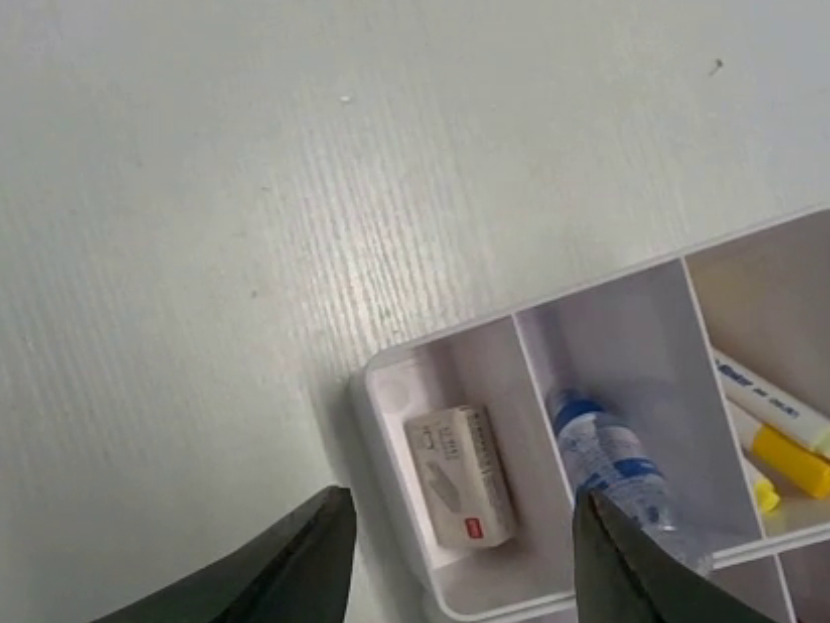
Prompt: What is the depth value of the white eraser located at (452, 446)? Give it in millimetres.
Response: 306 mm

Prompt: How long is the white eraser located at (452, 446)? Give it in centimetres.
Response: 5.6 cm

